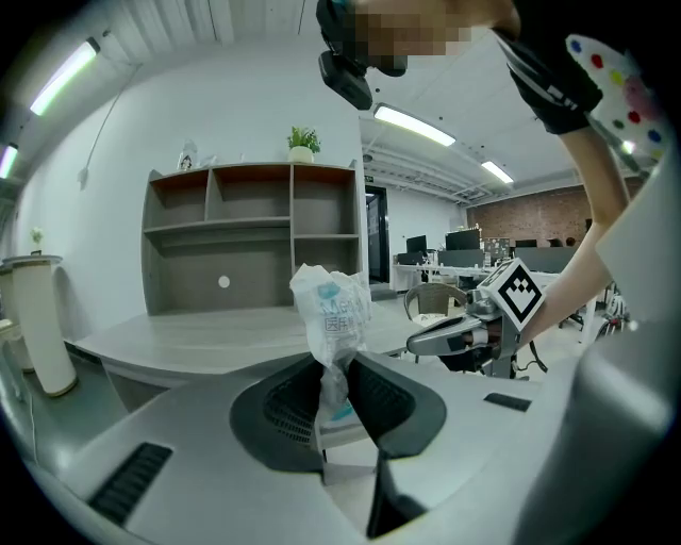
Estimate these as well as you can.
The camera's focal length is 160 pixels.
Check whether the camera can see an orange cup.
No
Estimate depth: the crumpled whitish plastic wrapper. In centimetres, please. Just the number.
9.1
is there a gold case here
No
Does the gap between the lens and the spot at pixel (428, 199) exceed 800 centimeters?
No
